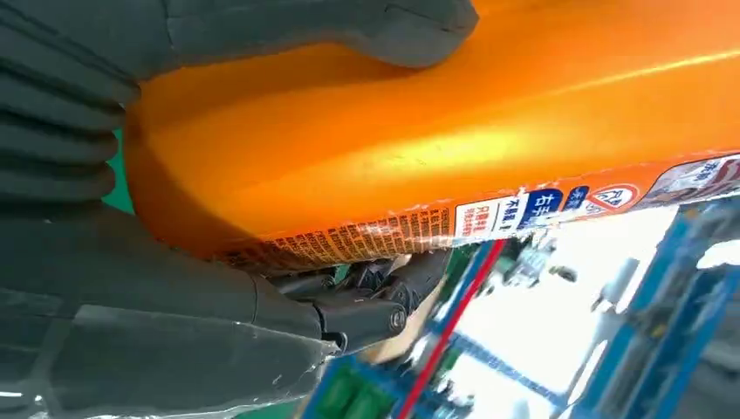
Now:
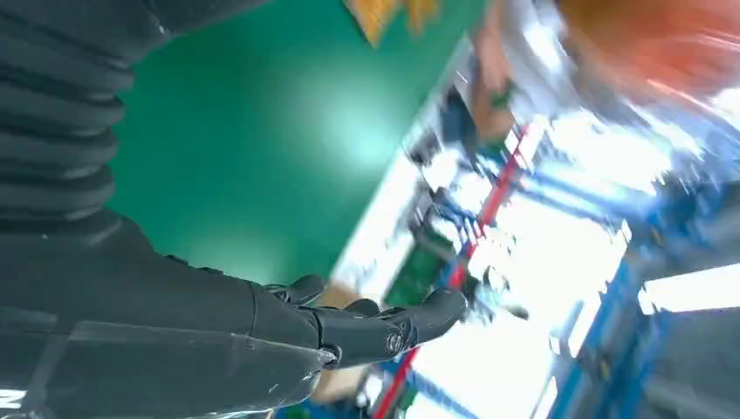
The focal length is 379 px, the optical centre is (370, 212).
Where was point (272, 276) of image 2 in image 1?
hidden
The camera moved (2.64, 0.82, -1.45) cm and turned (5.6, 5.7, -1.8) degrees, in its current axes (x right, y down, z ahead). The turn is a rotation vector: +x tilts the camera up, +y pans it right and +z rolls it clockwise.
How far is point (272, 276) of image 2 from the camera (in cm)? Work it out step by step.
Same point in image 1: hidden, so can't triangulate
Depth ≈ 63.7 cm
